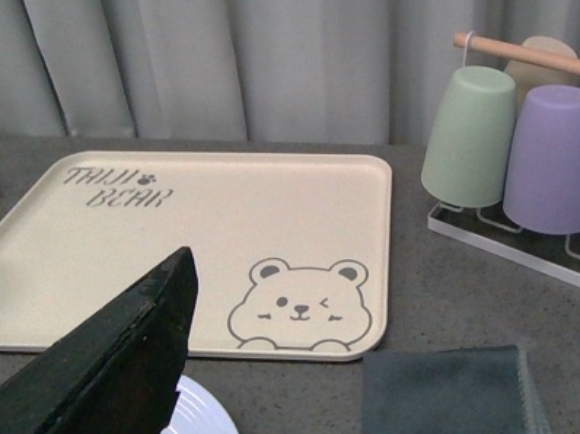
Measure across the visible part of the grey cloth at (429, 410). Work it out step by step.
Physical span ≈ 12.0 cm
Endpoints: (363, 410), (542, 410)
Span in the image = 542 - 363 = 179 px
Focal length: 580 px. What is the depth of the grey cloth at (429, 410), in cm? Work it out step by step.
Depth = focal length * physical span / span in the image = 580 * 12.0 / 179 = 38.9 cm
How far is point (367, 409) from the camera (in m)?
0.391
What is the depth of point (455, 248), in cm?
54.5
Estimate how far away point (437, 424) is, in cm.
38.0
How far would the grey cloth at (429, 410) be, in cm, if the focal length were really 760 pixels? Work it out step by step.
Depth = focal length * physical span / span in the image = 760 * 12.0 / 179 = 50.9 cm
